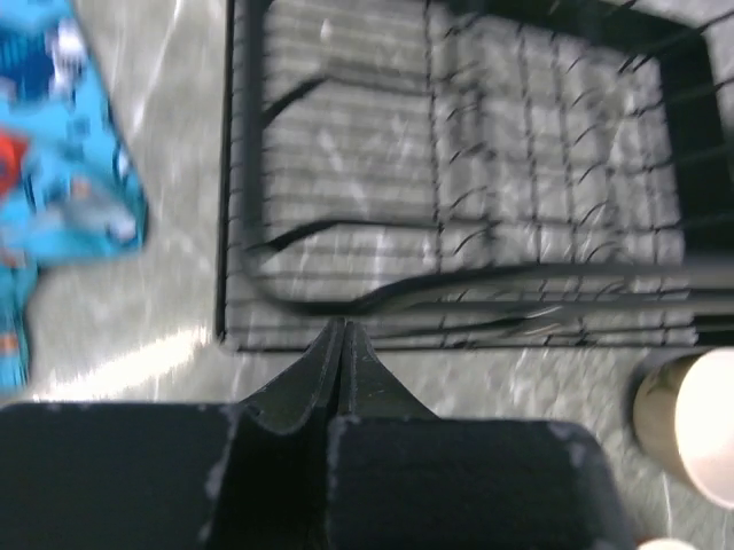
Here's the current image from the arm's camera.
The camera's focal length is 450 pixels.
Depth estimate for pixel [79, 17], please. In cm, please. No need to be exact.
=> approximately 30 cm
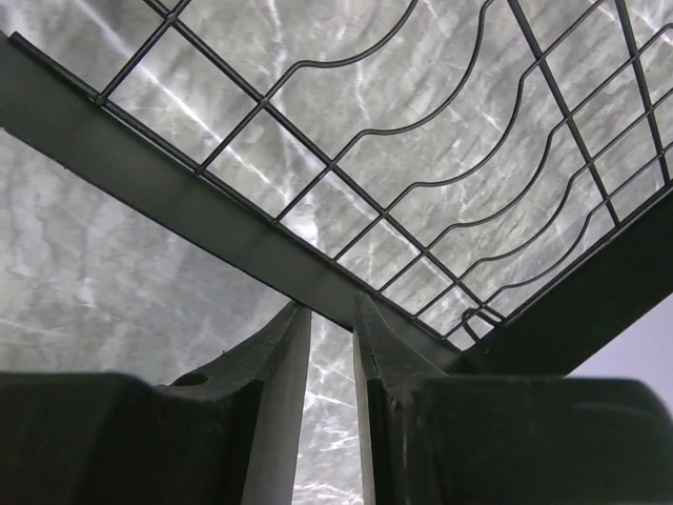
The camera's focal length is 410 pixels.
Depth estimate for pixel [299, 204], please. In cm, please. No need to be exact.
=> approximately 20 cm
